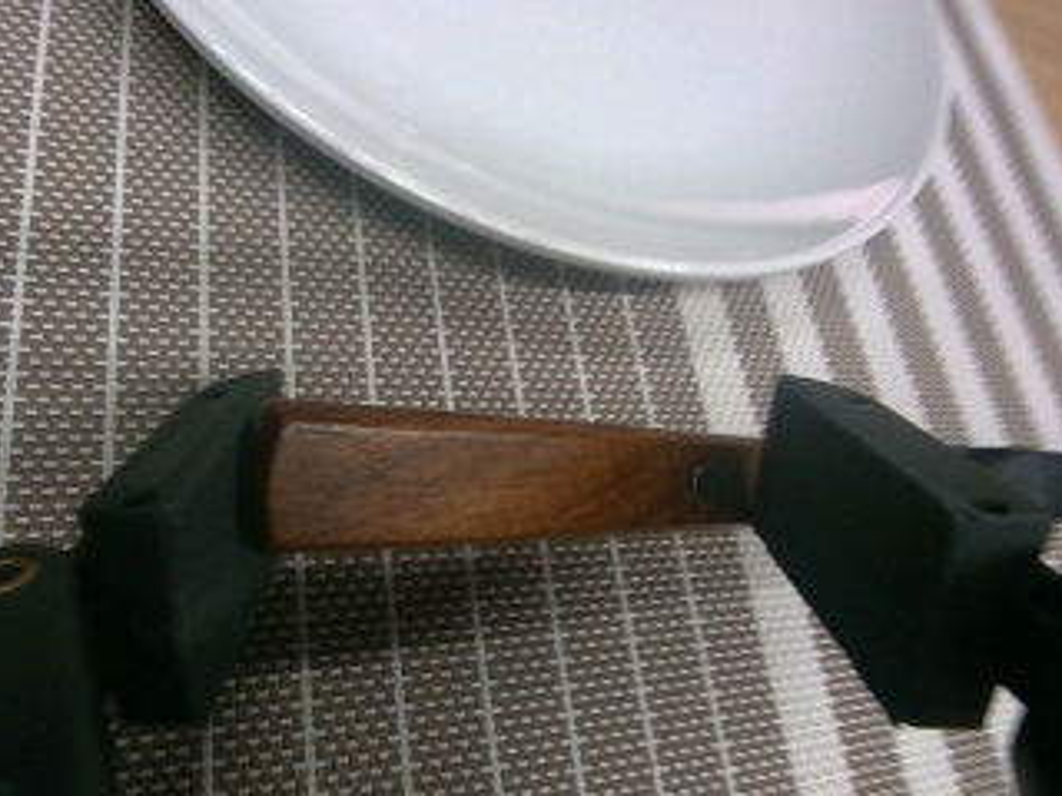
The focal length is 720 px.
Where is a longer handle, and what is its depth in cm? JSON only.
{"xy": [383, 475], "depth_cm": 7.9}
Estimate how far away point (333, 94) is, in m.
0.12
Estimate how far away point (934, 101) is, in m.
0.17
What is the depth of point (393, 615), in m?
0.10
